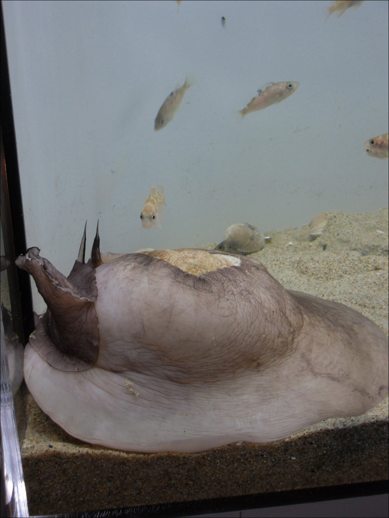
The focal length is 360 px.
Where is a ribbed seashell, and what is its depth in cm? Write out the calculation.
Location: (241, 240)
Edges: (214, 247), (263, 237)
Size in pixels = √((263 - 214)² + (247 - 237)²) = 50 px
Physical size ≈ 6.4 cm
Distance = focal length · physical size / size in pixels = 360 · 6.4 / 50 = 46.1 cm
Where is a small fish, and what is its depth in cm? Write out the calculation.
Location: (270, 96)
Edges: (239, 112), (299, 83)
Size in pixels = √((299 - 239)² + (112 - 83)²) = 67 px
Physical size ≈ 7.5 cm
Distance = focal length · physical size / size in pixels = 360 · 7.5 / 67 = 40.3 cm
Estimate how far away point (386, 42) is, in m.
0.441
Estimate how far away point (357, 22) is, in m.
0.444
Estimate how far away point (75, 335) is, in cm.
22.7
